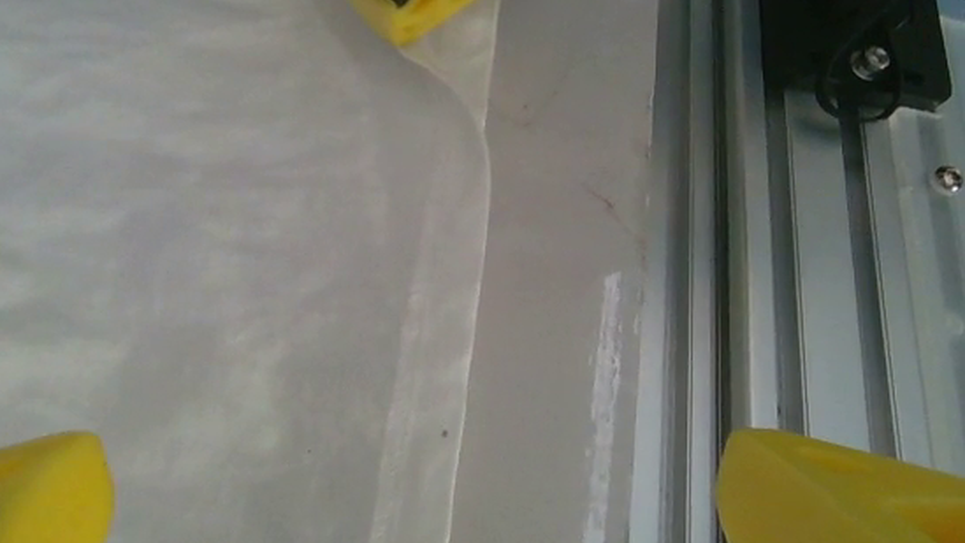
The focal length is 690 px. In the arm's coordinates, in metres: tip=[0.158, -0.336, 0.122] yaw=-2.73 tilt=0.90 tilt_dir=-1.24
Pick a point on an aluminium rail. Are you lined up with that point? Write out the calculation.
Aluminium rail: at (702, 229)
Going straight down, the gripper lands at: (377, 503)
Gap right in the picture ≈ 0.108 m
Gap up in the picture ≈ 0.086 m
Picture right, in the arm's axes = (cos(yaw), sin(yaw)) = (cos(-2.73), sin(-2.73)) = (-0.916, -0.400)
Picture up, in the arm's axes = (-sin(yaw), cos(yaw)) = (0.400, -0.916)
Move = gap right × picture right + gap up × picture up = 0.108 × (-0.916, -0.400) + 0.086 × (0.400, -0.916) = (-0.065, -0.122) m
New position = tip + move = (0.158, -0.336) + (-0.065, -0.122) = (0.093, -0.458) m
Length of the move = √((-0.065)² + (-0.122)²) = 0.138 m
Lined up (within 0.02 m)? 0.138 ≥ 0.02, so no
